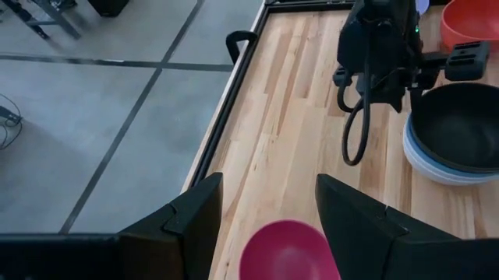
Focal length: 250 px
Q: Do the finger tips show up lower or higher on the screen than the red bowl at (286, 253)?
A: Higher
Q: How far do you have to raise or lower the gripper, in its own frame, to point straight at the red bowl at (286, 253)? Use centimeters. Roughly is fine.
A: Down 26 cm
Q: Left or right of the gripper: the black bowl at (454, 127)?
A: Right
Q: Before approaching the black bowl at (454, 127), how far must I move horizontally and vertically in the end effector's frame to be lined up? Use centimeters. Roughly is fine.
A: Right 32 cm / down 6 cm
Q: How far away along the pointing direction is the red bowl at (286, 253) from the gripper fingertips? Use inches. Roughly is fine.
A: About 9 in
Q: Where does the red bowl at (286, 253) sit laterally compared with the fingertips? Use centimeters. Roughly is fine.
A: Right 5 cm
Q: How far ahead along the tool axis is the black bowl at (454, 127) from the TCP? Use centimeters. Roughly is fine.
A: About 30 cm
